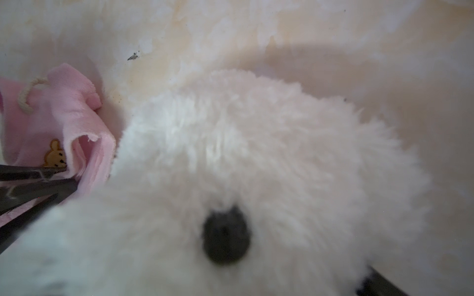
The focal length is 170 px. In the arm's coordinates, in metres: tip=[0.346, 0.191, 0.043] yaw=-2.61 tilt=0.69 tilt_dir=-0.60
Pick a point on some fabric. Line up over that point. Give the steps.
Fabric: pixel (53, 148)
Where the gripper would land: (242, 218)
Offset right in the image ≈ -0.207 m
Offset up in the image ≈ 0.054 m
Image right, in the arm's axes = (cos(yaw), sin(yaw)) = (cos(-2.61), sin(-2.61)) = (-0.862, -0.507)
Image up, in the arm's axes = (-sin(yaw), cos(yaw)) = (0.507, -0.862)
Move = offset right × image right + offset up × image up = -0.207 × (-0.862, -0.507) + 0.054 × (0.507, -0.862) = (0.206, 0.058) m
Target = tip + move = (0.346, 0.191) + (0.206, 0.058) = (0.552, 0.249) m
Length of the move = √(0.206² + 0.058²) = 0.214 m
Lined up to begin with (within 0.02 m)? 0.214 ≥ 0.02, so no
